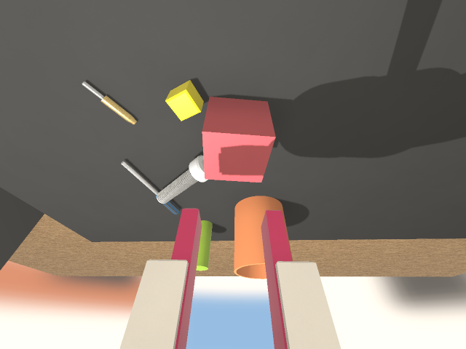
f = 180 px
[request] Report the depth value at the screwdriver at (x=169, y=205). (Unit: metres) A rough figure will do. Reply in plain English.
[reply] Roughly 0.30 meters from the viewpoint.
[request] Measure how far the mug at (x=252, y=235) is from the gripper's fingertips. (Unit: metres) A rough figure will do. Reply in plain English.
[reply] The fingertips are 0.14 meters from the mug at (x=252, y=235).
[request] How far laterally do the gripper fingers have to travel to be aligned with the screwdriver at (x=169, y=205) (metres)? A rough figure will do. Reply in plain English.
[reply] 0.11 meters left, roughly.
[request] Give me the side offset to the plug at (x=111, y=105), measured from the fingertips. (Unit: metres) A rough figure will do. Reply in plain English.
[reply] That's 0.12 meters left.
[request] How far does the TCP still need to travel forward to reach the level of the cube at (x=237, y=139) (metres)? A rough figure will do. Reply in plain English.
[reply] 0.05 meters in the pointing direction.
